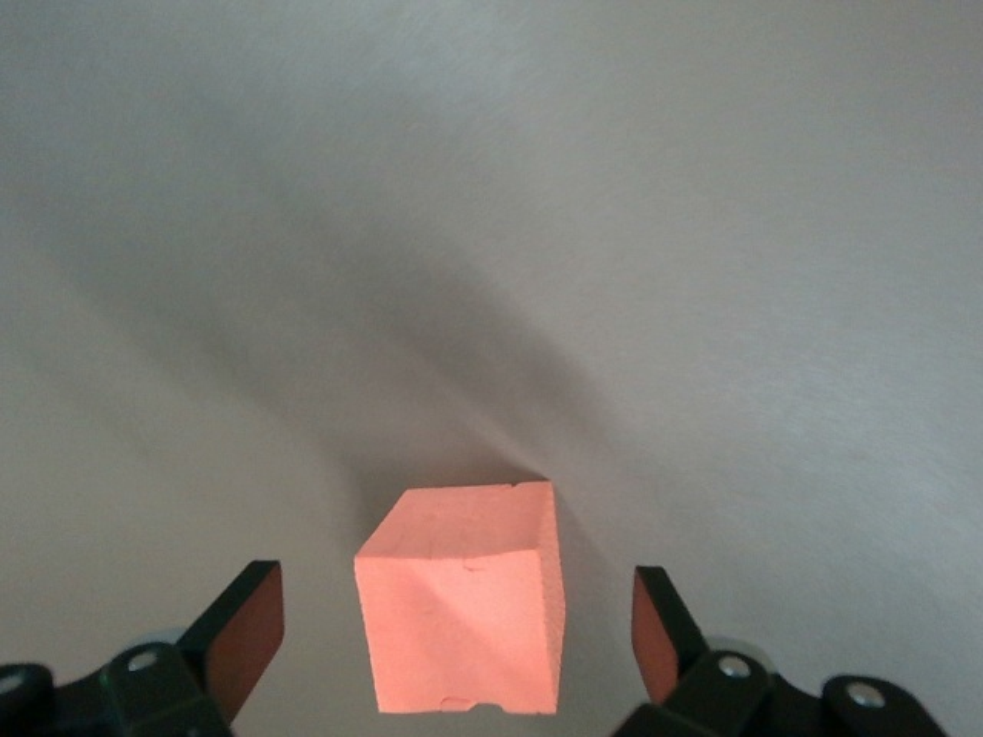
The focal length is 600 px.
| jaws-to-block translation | 0.0 cm to the left, 0.3 cm up, 0.6 cm forward |
